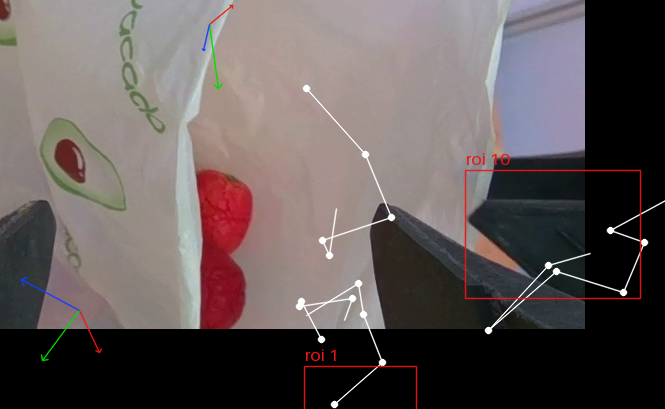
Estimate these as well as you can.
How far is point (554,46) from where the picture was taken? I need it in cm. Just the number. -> 97.3
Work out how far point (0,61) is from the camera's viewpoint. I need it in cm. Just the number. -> 31.2
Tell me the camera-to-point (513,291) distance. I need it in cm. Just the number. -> 10.4
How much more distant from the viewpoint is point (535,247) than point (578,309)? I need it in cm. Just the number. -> 18.6
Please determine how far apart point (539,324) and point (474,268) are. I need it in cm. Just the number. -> 2.9
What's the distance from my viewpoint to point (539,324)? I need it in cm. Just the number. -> 8.6
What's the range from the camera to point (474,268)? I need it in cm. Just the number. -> 11.5
